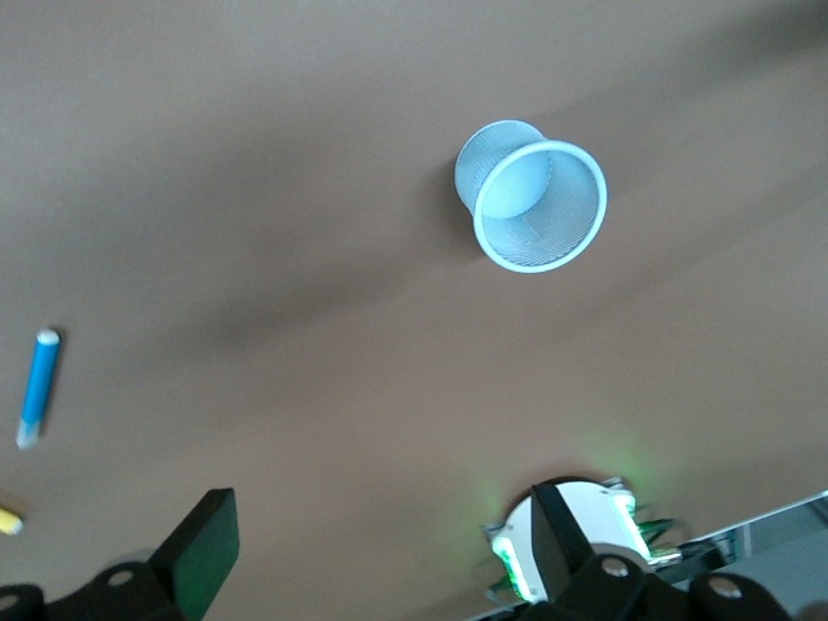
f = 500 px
Projected onto the approach axis, the distance from the fingertips to the blue marker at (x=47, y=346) comes to 26 centimeters.
In the plane perpendicular to the gripper's axis, the tool must move to align with the blue marker by 30 centimeters left and 0 centimeters up.
